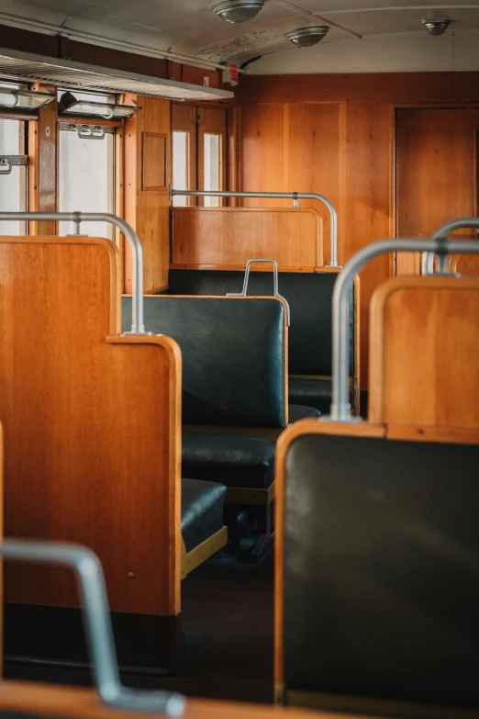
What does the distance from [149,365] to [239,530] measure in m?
1.44

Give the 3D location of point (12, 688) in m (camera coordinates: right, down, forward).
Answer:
(-0.27, 0.39, 1.20)

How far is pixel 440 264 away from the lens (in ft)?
7.55

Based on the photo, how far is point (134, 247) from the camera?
308 cm

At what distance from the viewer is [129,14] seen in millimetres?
6109

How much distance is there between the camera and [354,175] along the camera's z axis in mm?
8484

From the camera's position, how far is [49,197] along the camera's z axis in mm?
5754

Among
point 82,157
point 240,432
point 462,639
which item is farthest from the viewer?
point 82,157

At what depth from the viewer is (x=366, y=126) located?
8.40 metres

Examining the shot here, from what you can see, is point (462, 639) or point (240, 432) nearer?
point (462, 639)

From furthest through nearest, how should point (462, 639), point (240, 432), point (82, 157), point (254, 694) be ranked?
point (82, 157) → point (240, 432) → point (254, 694) → point (462, 639)

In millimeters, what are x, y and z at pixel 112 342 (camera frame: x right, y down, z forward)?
(-395, -51, 3152)

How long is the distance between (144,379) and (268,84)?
19.2 feet

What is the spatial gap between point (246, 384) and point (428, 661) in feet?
8.62

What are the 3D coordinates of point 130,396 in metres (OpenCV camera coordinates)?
(-0.34, 0.11, 3.15)

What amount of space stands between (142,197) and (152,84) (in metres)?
0.79

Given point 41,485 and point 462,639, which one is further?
point 41,485

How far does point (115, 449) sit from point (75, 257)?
0.61 meters

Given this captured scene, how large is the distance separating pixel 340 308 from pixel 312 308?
4.09m

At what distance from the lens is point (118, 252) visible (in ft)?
10.4

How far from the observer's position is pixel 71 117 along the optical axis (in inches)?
236

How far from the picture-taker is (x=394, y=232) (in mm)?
8516

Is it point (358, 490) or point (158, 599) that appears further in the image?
point (158, 599)
